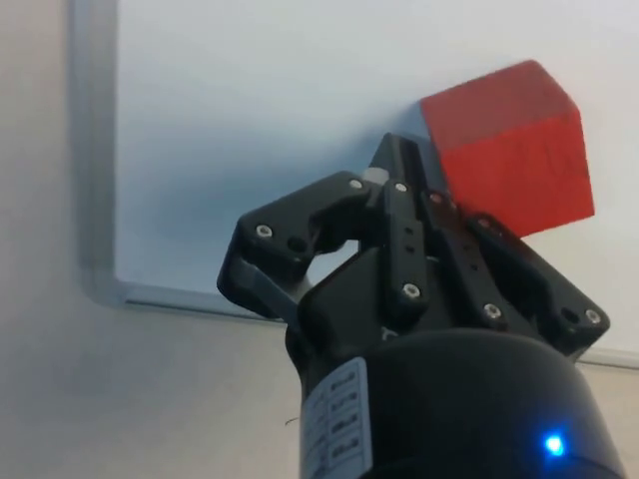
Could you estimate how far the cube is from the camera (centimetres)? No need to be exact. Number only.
21
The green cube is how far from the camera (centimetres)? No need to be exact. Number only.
No green cube in this image
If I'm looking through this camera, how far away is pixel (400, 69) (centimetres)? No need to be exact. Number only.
26
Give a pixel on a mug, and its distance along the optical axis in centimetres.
Can't see any mug
